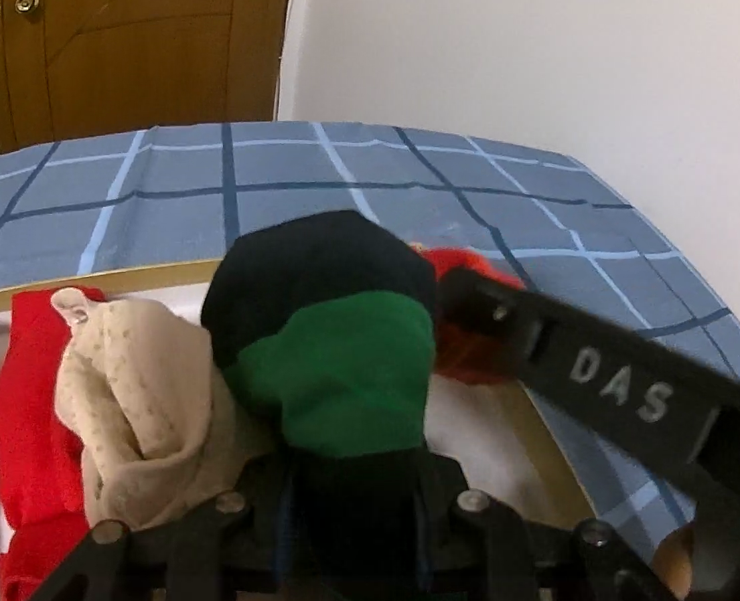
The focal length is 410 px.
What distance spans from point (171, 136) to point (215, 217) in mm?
186

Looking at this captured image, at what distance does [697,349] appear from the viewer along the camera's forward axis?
291mm

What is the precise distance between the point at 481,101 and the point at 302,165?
21.48 inches

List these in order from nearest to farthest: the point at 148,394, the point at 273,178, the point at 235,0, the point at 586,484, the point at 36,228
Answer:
the point at 148,394 < the point at 586,484 < the point at 36,228 < the point at 273,178 < the point at 235,0

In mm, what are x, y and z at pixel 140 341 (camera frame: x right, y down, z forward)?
(-58, 10, 93)

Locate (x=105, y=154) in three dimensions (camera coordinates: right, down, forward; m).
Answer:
(-0.264, -0.152, 0.334)

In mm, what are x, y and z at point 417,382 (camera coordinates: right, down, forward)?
(12, 20, 100)

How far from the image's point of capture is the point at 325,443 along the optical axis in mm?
90

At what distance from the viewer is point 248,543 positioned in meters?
0.065

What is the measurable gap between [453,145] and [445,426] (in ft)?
1.330

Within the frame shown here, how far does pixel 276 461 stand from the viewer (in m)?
0.091

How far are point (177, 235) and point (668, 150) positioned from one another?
0.644 m

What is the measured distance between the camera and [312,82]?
1.164 metres

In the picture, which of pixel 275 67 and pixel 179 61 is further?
pixel 275 67

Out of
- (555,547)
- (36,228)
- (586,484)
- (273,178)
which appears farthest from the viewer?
(273,178)

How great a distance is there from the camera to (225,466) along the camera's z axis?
0.088 metres

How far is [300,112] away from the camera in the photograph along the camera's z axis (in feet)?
4.148

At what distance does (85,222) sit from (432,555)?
31.2cm

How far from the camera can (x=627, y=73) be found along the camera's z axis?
1.567 feet

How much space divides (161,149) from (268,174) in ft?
0.412

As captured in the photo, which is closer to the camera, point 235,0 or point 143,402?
point 143,402

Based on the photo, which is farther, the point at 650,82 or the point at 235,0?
the point at 235,0

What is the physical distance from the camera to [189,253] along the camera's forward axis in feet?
0.806
